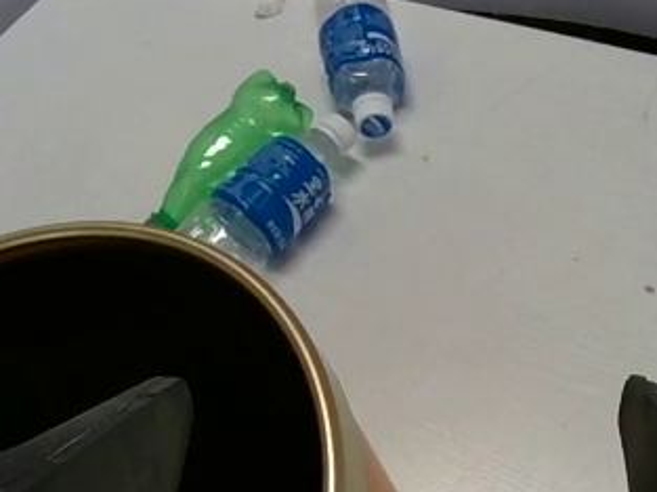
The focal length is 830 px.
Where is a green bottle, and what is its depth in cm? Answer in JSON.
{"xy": [265, 108], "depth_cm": 63.2}
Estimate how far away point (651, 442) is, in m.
0.134
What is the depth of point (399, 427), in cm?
52.5
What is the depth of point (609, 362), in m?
0.526
